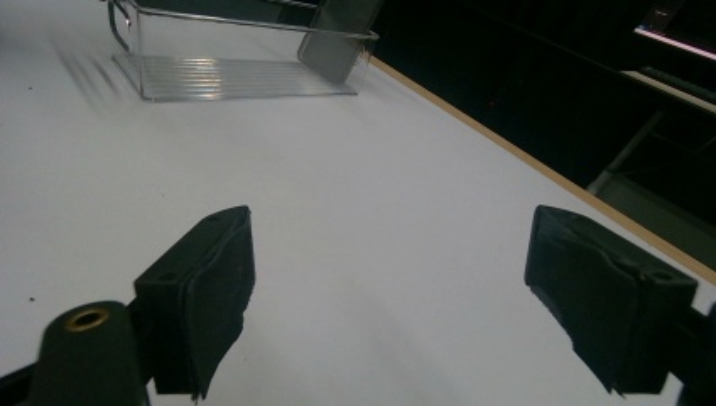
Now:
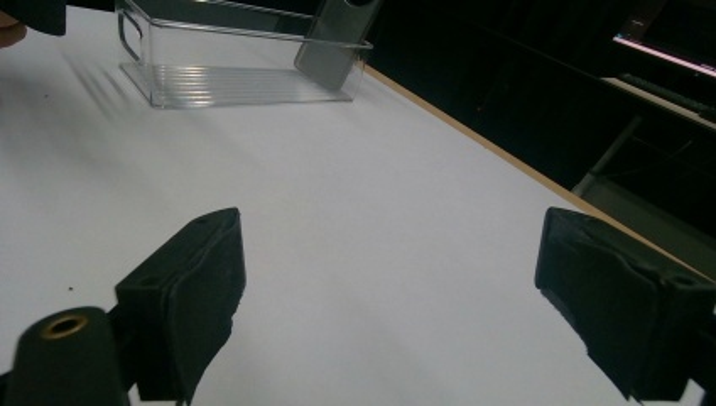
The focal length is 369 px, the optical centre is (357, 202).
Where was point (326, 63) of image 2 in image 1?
[330, 54]
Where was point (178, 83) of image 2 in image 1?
[171, 75]
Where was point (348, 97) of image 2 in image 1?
[353, 90]
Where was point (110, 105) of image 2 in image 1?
[99, 98]
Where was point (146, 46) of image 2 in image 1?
[134, 35]
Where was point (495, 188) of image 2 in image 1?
[508, 188]
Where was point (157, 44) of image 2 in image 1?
[147, 33]
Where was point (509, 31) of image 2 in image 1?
[523, 23]
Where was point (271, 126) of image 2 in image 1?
[270, 120]
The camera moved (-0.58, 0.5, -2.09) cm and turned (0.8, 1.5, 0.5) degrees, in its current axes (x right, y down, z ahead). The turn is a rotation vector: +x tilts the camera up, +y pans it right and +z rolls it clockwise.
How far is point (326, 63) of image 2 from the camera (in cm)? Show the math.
Same point in image 1: (330, 54)
Lens distortion: small
Without the rotation = (330, 54) rotated by (-0.8, -1.5, -0.5) degrees = (319, 60)
Parallax in x = 319 − 326 = -7 px, too small to triangulate
Depth by eye ≈ 42.9 cm
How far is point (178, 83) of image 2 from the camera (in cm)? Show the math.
Same point in image 1: (171, 75)
Lens distortion: small
Without the rotation = (171, 75) rotated by (-0.8, -1.5, -0.5) degrees = (159, 81)
Parallax in x = 159 − 178 = -19 px
Pixels from centre = 159 − 357 = -198 px
Depth = (focal length × move right − pixels from centre × move ahead) / parallax = (369 × (-0.58) − (-198) × (-2.09)) / (-19) = (-214.02 − 413.82) / (-19) = -627.84 / (-19) = 33.0 cm
